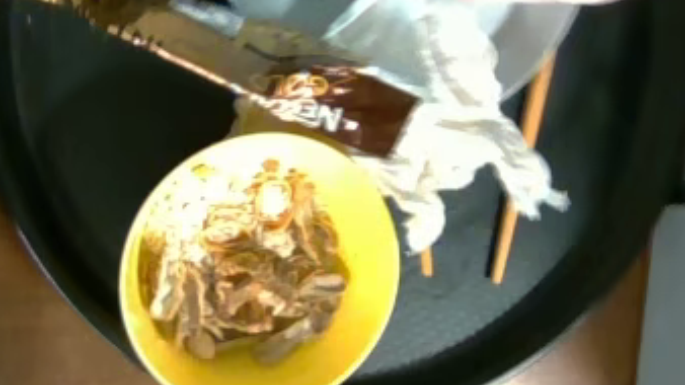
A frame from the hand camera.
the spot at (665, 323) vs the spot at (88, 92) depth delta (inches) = 5.1
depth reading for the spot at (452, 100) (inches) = 11.2
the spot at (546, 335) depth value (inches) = 14.6
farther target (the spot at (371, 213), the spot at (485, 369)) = spot at (485, 369)
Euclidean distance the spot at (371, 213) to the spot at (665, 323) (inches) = 8.6
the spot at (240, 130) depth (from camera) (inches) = 11.6
